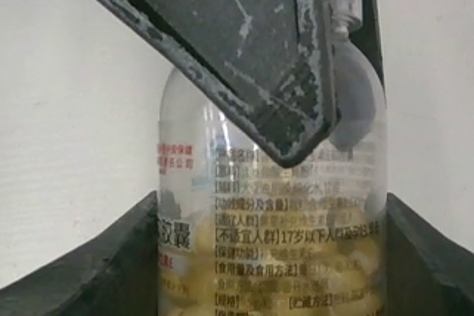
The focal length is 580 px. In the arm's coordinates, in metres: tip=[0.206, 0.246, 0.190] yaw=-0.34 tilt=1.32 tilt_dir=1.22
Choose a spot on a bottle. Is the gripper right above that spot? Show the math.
Bottle: at (272, 262)
Where the gripper would land: (274, 205)
Offset right in the image ≈ -0.002 m
Offset up in the image ≈ -0.023 m
Image right, in the arm's axes = (cos(yaw), sin(yaw)) = (cos(-0.34), sin(-0.34)) = (0.943, -0.333)
Image up, in the arm's axes = (-sin(yaw), cos(yaw)) = (0.333, 0.943)
Move = offset right × image right + offset up × image up = -0.002 × (0.943, -0.333) + (-0.023) × (0.333, 0.943) = (-0.010, -0.021) m
New position = tip + move = (0.206, 0.246) + (-0.010, -0.021) = (0.196, 0.225) m
Distance to move = √((-0.010)² + (-0.021)²) = 0.023 m
Lined up (within 0.02 m)? 0.023 ≥ 0.02, so no
